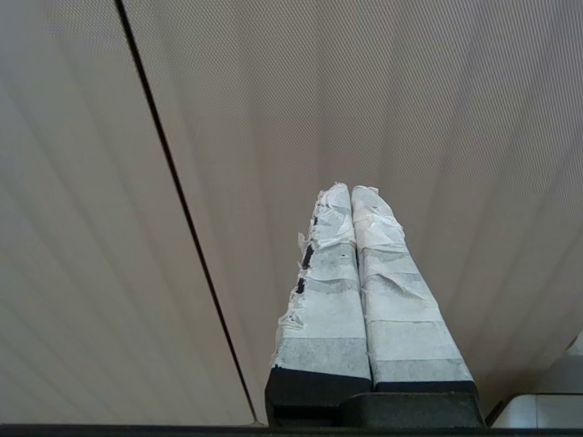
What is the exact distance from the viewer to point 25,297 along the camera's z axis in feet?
1.361

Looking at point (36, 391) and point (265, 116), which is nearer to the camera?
point (265, 116)

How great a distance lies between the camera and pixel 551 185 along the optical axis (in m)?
0.285

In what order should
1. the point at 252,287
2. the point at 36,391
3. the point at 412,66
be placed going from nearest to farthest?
the point at 412,66 < the point at 252,287 < the point at 36,391

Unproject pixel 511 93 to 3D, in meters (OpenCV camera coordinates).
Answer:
(0.138, -0.078, 0.239)

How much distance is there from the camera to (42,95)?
0.255 metres

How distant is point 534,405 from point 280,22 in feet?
1.776

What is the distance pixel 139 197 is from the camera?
310 mm

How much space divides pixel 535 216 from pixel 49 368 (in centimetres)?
59.7

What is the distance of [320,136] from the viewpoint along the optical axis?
265mm

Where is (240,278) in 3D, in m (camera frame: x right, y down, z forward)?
(-0.048, 0.057, 0.376)

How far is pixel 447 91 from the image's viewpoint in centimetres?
23.9

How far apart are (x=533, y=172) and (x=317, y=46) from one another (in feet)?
0.599

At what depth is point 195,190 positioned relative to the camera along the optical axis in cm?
30.1

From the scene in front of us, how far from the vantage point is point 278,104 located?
25.0cm

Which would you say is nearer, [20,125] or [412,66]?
[412,66]

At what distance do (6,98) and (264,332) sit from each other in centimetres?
31.3

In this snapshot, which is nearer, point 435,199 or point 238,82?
point 238,82

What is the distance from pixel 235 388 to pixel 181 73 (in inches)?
18.20

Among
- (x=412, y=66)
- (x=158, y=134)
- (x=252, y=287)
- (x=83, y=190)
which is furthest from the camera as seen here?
(x=252, y=287)

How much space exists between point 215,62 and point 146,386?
1.634 feet

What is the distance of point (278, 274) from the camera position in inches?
14.49

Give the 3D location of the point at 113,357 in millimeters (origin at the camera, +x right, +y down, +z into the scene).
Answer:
(-222, 175, 506)
